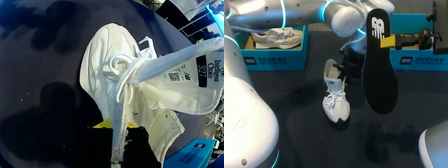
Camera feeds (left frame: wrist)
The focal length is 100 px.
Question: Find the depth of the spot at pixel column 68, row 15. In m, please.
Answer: 0.200 metres

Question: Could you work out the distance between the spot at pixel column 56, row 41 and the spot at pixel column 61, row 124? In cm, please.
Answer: 17.4 centimetres

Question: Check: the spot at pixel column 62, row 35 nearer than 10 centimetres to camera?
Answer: no

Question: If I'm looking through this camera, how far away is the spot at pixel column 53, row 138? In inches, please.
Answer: 5.9 inches

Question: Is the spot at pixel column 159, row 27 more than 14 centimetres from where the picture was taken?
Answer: yes

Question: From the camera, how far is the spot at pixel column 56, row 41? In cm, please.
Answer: 18.2 centimetres

